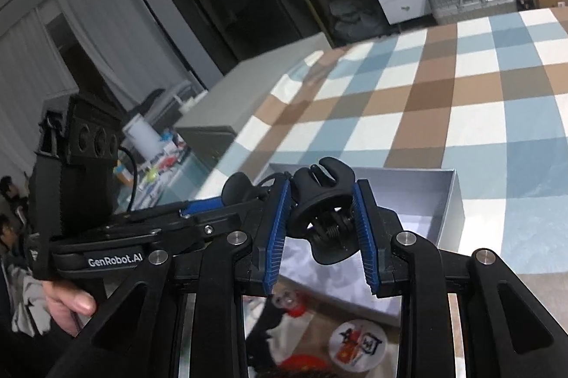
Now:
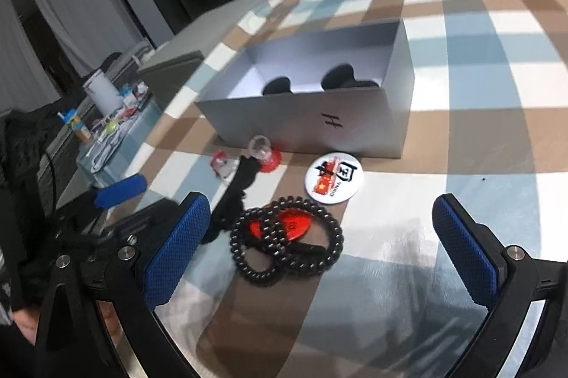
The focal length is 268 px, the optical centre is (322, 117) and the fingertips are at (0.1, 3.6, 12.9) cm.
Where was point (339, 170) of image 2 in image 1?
[363, 341]
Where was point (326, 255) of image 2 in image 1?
out of view
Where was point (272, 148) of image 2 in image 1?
[298, 298]
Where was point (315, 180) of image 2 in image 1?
[338, 346]
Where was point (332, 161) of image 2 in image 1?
[357, 330]
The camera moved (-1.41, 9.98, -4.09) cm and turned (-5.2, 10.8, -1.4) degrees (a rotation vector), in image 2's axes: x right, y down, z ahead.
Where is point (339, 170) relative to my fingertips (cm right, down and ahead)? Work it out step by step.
Same point in image 1: (363, 341)
Lens distortion: too large to triangulate
Depth by eye ~ 18.7 cm
Right of the camera = (x - centre x) * depth / focal length = (339 - 322) * 18.7 / 268 = 1.2 cm
Down from the camera = (y - centre y) * depth / focal length = (170 - 117) * 18.7 / 268 = 3.7 cm
From the fingertips = (right, down, depth) - fingertips = (1.2, 3.7, 18.7) - (0.1, 3.6, 12.9) = (1.1, 0.1, 5.8) cm
Between the fingers? no
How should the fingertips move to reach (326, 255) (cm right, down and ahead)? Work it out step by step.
Same point in image 1: out of view, so can't triangulate
Depth by eye ~ 14.2 cm
Right of the camera ~ 0.2 cm
Down from the camera ~ 8.1 cm
From the fingertips = (right, down, depth) - fingertips = (0.2, 8.1, 14.2) - (0.1, 3.6, 12.9) = (0.1, 4.5, 1.3) cm
Between the fingers? no
